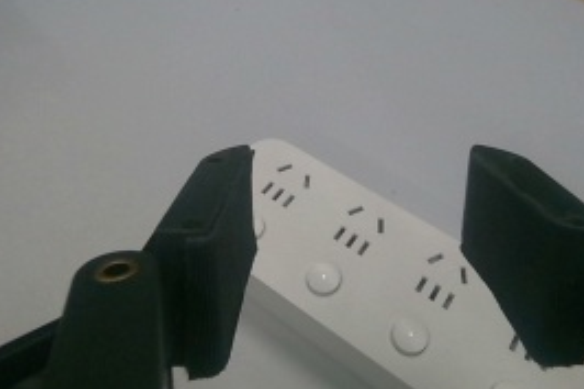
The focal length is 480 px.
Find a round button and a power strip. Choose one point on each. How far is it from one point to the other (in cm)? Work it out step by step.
Round button: pixel (409, 332), depth ≈ 18.9 cm
Power strip: pixel (367, 280), depth ≈ 20.4 cm
Offset across the image ≈ 2.3 cm
Depth offset = 20.4 - 18.9 = 1.5 cm
Straight-line distance = √(offset across the image² + depth offset²) = √(2.3² + 1.5²) = 2.7 cm
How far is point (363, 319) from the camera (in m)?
0.194
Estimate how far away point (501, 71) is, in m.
0.333
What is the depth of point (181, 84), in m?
0.318
